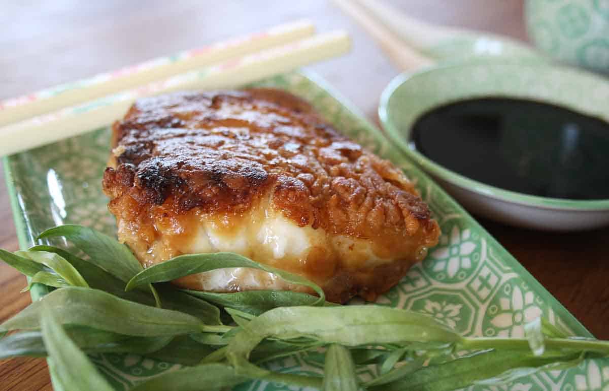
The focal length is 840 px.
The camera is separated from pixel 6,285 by 21.5 centimeters.
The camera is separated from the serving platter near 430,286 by 21.5 centimeters.
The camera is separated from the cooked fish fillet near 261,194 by 19.9 centimeters.
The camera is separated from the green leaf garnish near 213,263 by 18.9 centimeters.
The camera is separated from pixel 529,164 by 25.6 centimeters.
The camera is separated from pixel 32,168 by 23.6 centimeters.
